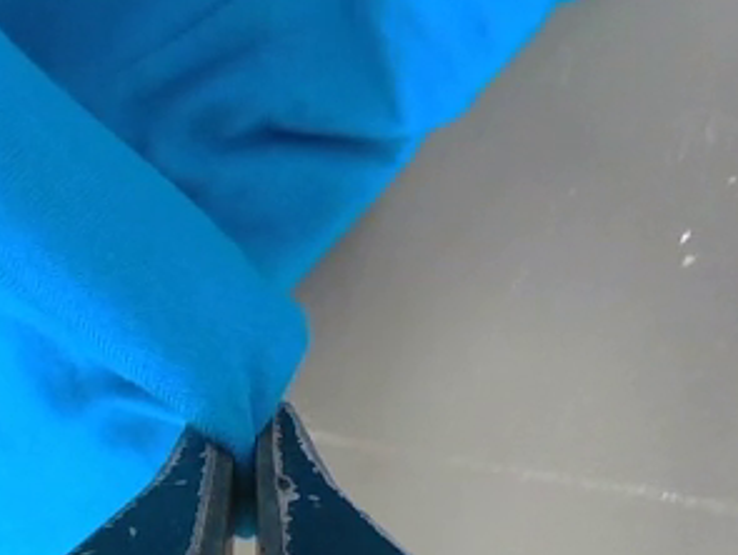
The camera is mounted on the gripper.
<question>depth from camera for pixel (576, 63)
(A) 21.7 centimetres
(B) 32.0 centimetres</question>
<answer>A</answer>
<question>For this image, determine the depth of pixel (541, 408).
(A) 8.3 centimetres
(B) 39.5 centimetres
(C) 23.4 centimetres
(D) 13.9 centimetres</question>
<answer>C</answer>
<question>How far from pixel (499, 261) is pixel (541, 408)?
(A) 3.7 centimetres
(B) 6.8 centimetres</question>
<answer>A</answer>
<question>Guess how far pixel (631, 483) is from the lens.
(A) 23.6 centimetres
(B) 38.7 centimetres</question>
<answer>A</answer>
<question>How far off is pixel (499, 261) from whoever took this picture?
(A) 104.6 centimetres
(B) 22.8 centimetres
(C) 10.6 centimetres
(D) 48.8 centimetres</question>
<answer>B</answer>
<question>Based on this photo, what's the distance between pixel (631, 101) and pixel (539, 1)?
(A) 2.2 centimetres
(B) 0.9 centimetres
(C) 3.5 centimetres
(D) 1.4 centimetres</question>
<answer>C</answer>
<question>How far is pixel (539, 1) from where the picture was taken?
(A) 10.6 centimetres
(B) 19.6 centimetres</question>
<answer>B</answer>
